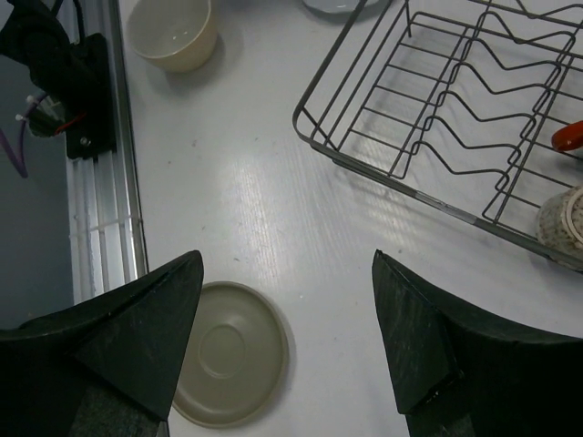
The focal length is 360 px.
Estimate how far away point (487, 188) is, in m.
0.37
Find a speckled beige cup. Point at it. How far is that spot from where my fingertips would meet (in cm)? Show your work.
Where the fingertips would meet: pixel (285, 261), depth ≈ 14.9 cm
Speckled beige cup: pixel (170, 32), depth ≈ 49.2 cm
Ahead = object depth − fingertip depth = 49.2 − 14.9 = 34.3 cm
Right of the fingertips ≈ -17.2 cm
Down from the fingertips ≈ -27.4 cm
Distance = √(ahead² + right² + down²) = √(34.3² + (-17.2)² + (-27.4)²) = 47.1 cm
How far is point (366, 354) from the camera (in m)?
0.35
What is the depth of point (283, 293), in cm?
38.7
